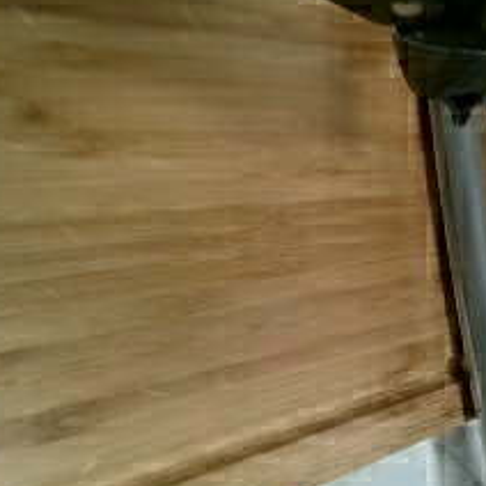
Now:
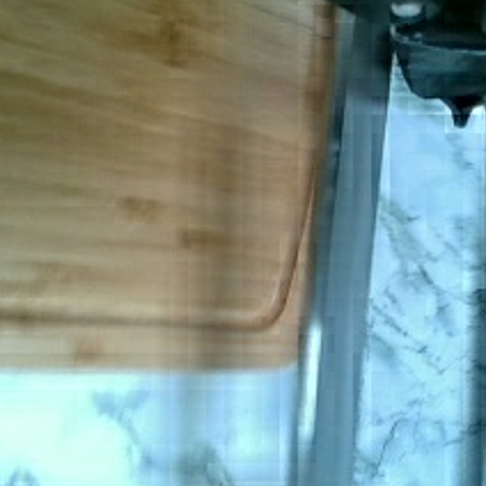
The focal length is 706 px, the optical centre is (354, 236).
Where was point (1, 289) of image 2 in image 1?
[385, 379]
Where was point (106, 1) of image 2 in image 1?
[389, 114]
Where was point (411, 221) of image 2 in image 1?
out of view
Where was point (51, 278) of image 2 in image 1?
[411, 358]
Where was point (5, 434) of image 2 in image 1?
out of view
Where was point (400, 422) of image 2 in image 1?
out of view
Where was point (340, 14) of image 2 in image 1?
out of view
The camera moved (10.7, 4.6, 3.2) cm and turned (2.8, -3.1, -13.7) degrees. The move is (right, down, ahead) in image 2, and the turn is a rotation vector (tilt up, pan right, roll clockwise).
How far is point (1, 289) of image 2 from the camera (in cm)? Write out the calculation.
Match in image 1: (385, 379)
Lens distortion: small
With the camera's turn undone = (385, 379) rotated by (-2.8, 3.1, 13.7) degrees = (384, 423)
Shift in x = 384 − 1 = 383 px
Pixels from centre = 384 − 354 = 30 px
Depth = (focal length × move right − pixels from centre × move ahead) ÷ shift = (706 × 10.7 − 30 × 3.2) ÷ 383 = (7554.2 − 96) ÷ 383 = 7458.2 ÷ 383 = 19.5 cm
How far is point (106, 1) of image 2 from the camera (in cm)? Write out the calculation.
Match in image 1: (389, 114)
Lens distortion: small
With the camera's turn undone = (389, 114) rotated by (-2.8, 3.1, 13.7) degrees = (451, 165)
Shift in x = 451 − 106 = 345 px
Pixels from centre = 451 − 354 = 97 px
Depth = (focal length × move right − pixels from centre × move ahead) ÷ shift = (706 × 10.7 − 97 × 3.2) ÷ 345 = (7554.2 − 310.4) ÷ 345 = 7243.8 ÷ 345 = 21.0 cm
